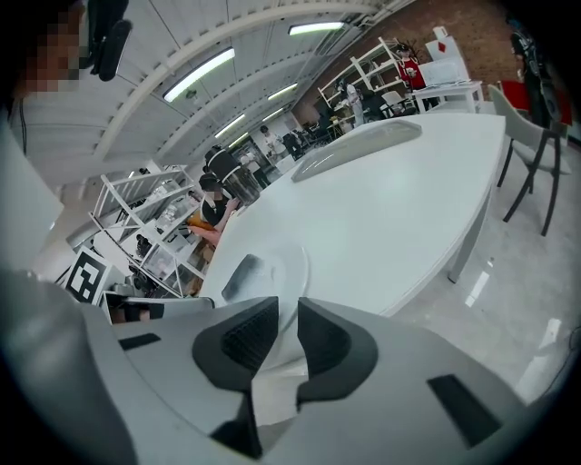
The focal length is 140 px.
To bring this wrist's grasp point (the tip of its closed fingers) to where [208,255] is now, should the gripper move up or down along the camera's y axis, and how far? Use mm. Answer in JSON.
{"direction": "down", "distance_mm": 299}

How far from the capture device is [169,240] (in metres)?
1.336

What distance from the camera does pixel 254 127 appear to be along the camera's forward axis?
435.1cm

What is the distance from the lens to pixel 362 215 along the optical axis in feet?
0.490

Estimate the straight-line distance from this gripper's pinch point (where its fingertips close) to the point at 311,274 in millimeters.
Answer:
40

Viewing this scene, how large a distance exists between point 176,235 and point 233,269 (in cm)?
182.8

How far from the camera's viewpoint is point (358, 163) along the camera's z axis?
0.250 m

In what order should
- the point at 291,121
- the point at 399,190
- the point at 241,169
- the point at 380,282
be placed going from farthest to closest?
the point at 291,121 → the point at 241,169 → the point at 399,190 → the point at 380,282

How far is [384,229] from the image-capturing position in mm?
119

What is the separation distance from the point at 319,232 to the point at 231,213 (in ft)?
4.623

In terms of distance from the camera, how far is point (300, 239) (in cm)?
18.6

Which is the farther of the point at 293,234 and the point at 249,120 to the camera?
the point at 249,120

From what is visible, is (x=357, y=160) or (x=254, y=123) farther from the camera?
(x=254, y=123)

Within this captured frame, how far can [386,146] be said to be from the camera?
22.9 centimetres

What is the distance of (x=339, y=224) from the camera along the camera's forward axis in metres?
0.163

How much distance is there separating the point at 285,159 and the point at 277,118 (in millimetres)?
3852

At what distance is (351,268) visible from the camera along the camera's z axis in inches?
4.47

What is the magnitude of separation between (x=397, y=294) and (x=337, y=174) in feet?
0.828

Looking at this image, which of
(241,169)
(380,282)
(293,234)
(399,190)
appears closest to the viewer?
(380,282)

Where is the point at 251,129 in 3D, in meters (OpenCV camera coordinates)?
(-1.397, -3.772, 4.349)

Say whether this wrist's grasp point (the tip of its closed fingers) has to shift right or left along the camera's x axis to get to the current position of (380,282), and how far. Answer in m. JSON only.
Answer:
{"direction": "right", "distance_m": 0.077}

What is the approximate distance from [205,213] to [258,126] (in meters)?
4.776

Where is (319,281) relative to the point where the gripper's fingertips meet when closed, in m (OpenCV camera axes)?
(0.035, -0.006, 0.016)

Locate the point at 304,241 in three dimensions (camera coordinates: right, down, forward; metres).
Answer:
(0.020, 0.014, 0.177)

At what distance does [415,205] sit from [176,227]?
2122mm

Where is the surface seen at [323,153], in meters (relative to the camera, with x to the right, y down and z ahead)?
(0.121, -0.272, 0.443)

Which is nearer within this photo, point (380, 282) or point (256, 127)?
point (380, 282)
